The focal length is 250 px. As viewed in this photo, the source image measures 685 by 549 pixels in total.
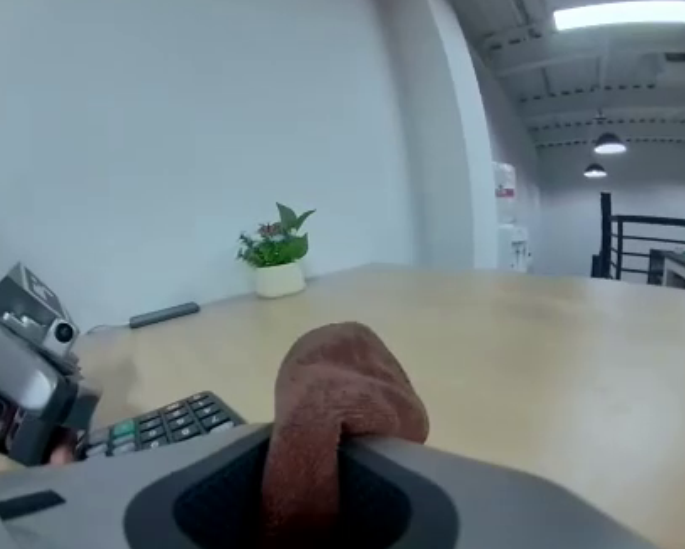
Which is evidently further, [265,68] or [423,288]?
[265,68]

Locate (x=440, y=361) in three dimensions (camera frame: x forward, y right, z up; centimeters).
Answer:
(26.4, 10.8, -9.2)

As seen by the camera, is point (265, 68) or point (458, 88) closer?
point (265, 68)

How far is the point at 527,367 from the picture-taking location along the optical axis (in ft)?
0.753

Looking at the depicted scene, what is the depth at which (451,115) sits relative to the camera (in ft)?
3.798

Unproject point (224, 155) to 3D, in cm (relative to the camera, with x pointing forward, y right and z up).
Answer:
(62.7, -31.7, 33.8)

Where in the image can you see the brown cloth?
(344, 369)

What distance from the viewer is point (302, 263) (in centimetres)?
82.1

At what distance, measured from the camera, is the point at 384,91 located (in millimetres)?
1118

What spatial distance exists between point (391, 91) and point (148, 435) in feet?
4.968

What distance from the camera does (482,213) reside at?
4.355 feet

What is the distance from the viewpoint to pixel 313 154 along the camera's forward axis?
843 millimetres

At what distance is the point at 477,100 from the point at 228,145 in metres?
1.544

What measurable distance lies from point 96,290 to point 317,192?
719 millimetres

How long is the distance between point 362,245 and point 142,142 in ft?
2.697

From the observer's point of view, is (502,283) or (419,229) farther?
(419,229)

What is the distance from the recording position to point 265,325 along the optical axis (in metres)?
0.413

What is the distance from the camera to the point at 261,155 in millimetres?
707
